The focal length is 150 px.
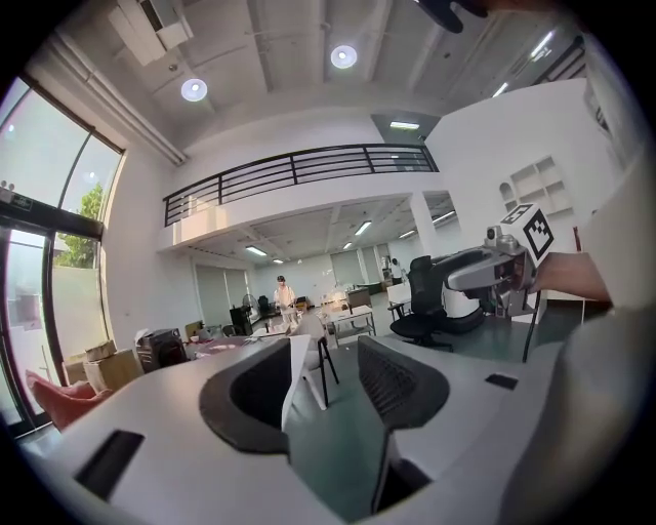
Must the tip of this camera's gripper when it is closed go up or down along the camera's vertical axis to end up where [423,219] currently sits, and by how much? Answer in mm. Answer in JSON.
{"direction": "up", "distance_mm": 843}

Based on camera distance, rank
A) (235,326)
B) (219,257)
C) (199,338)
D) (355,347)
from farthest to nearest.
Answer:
(219,257), (235,326), (199,338), (355,347)

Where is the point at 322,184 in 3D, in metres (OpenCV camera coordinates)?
(-0.012, -1.347, 2.470)

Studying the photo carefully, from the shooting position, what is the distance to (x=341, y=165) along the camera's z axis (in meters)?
2.710

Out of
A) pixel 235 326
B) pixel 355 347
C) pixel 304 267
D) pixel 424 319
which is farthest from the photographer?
pixel 304 267

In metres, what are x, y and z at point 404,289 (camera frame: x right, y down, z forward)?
(2.609, 0.857, 4.608)

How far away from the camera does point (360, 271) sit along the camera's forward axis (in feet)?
18.834

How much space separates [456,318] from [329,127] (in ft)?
14.193

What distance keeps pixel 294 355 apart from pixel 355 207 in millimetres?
3338

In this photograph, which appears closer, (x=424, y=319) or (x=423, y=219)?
(x=424, y=319)

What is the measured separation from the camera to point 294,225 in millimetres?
3622

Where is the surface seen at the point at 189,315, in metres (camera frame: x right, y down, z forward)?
(-3.179, 1.245, 2.906)

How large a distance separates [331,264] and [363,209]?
2880 mm

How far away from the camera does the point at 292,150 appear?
2785mm

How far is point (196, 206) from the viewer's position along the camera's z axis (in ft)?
8.425

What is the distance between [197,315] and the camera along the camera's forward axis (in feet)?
10.477

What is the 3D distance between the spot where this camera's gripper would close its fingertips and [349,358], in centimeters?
231.9

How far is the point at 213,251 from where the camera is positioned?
13.715 feet

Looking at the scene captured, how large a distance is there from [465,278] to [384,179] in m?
2.981

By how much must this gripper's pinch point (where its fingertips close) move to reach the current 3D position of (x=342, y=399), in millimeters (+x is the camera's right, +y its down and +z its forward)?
(181, 1247, 1080)

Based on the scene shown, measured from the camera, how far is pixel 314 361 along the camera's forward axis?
50.88 inches

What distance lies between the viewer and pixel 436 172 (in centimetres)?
259.7

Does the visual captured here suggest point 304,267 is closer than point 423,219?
No

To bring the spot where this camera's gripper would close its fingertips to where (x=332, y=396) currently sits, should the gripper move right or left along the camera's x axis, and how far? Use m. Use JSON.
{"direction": "right", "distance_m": 0.088}

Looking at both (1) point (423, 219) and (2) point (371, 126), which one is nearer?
(1) point (423, 219)

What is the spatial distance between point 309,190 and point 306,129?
1.800m

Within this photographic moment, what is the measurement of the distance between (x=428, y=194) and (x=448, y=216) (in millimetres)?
2974
